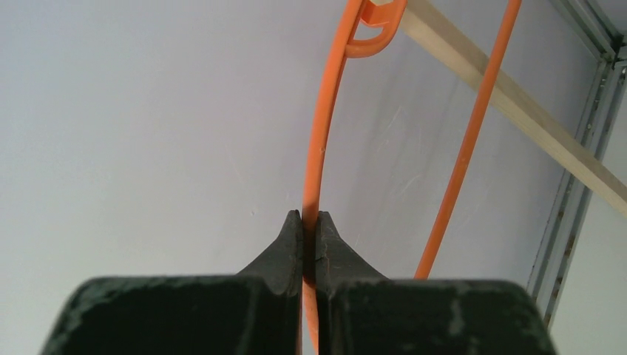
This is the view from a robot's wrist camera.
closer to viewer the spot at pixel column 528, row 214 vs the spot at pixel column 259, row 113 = The spot at pixel column 259, row 113
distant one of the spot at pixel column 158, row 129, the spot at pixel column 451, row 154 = The spot at pixel column 451, row 154
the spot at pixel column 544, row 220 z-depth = 21.9 in
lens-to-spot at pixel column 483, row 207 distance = 19.1 in
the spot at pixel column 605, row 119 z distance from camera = 20.9 in
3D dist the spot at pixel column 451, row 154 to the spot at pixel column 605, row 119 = 12.4 in
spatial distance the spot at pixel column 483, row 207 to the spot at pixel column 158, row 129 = 17.9 in
